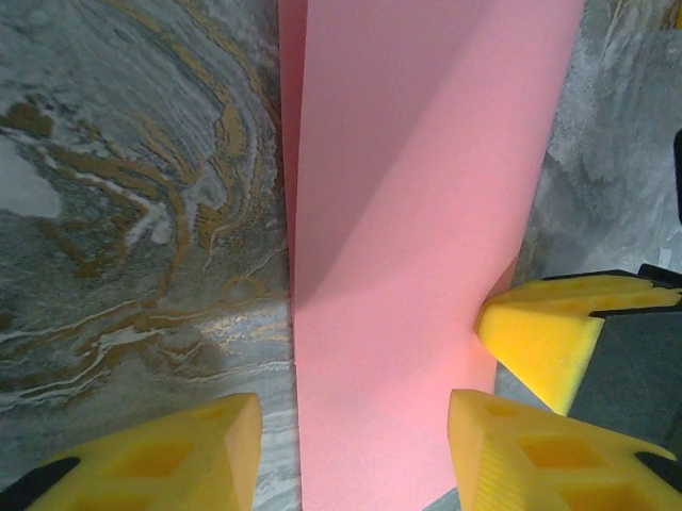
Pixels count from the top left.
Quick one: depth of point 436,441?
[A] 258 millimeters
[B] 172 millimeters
B
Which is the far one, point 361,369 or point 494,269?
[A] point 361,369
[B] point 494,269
B
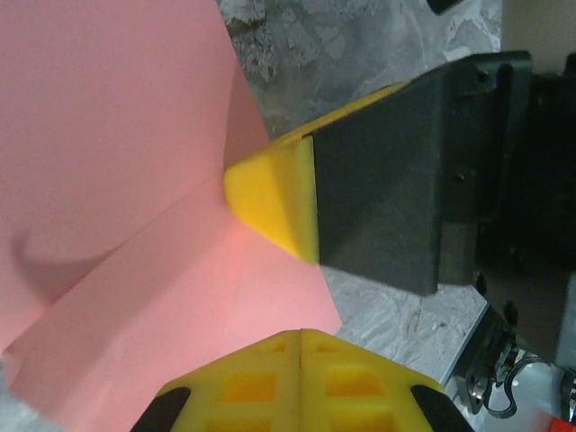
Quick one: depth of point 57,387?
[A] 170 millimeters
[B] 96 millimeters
B
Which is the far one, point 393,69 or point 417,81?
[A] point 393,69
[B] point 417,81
A
